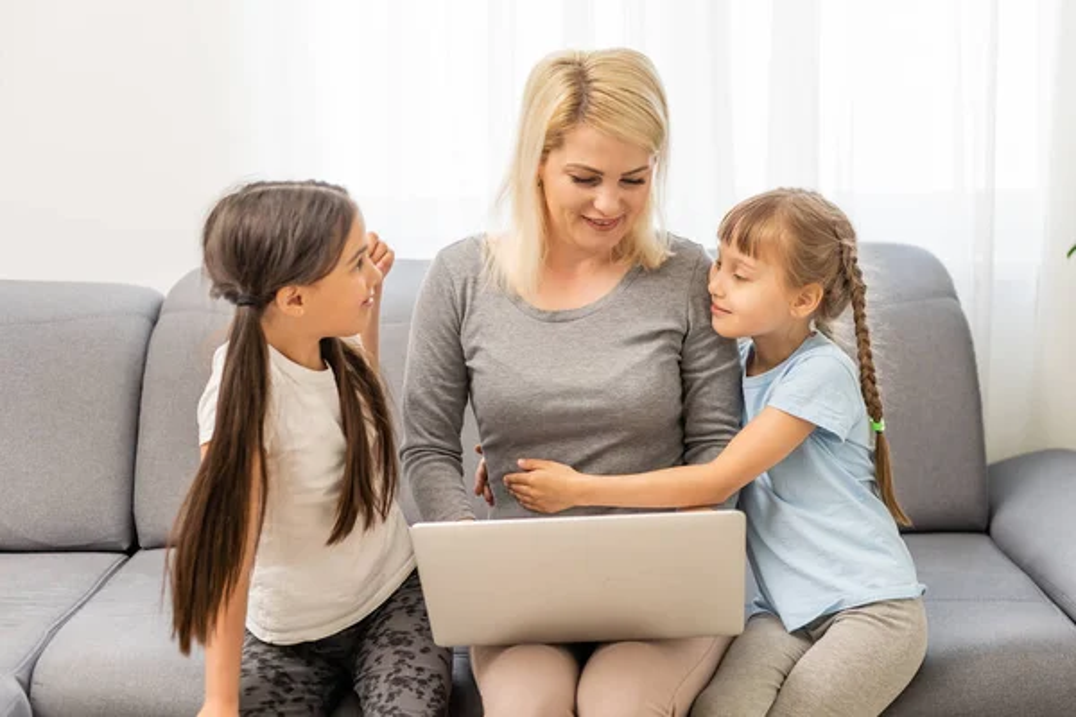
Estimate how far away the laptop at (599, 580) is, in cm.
155.1
